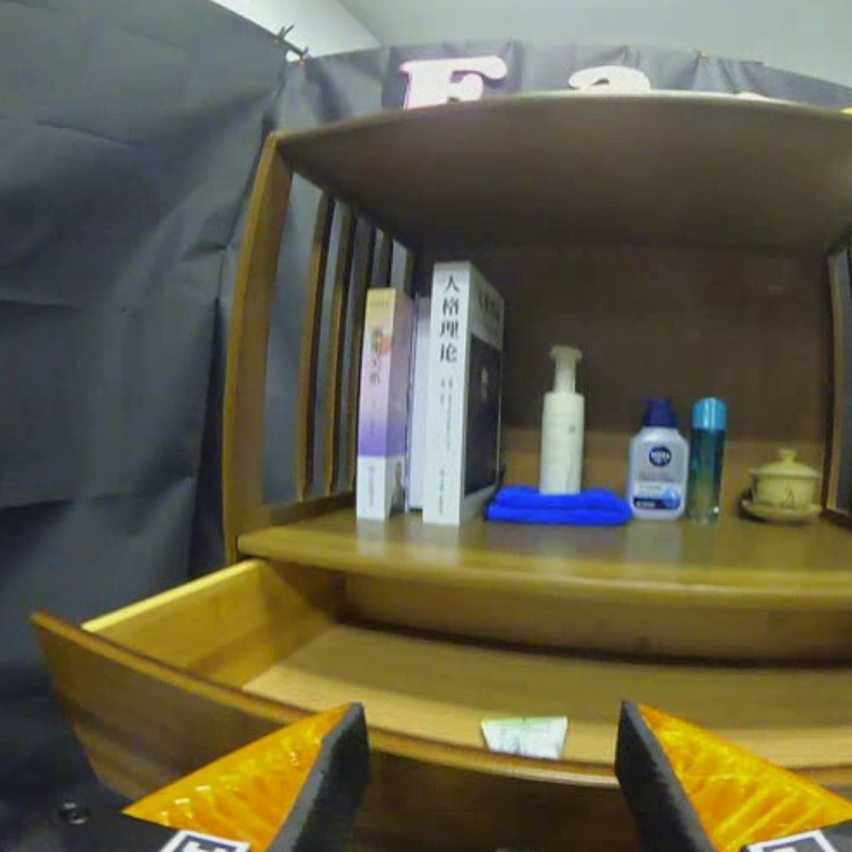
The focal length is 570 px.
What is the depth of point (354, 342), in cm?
53.3
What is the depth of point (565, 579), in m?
0.34
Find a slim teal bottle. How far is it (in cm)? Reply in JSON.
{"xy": [703, 485], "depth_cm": 56.1}
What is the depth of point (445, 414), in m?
0.50
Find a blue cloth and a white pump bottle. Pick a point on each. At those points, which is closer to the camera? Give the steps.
Blue cloth: pixel (596, 506), depth ~ 52.3 cm
White pump bottle: pixel (565, 402), depth ~ 57.5 cm
Comparison: 52.3 < 57.5
Closer: blue cloth
